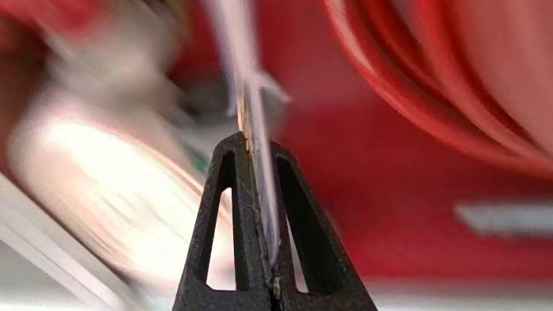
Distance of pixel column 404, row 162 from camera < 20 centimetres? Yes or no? No.
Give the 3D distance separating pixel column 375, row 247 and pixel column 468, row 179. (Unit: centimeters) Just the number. 13.0
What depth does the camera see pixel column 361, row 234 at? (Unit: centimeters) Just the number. 60.6
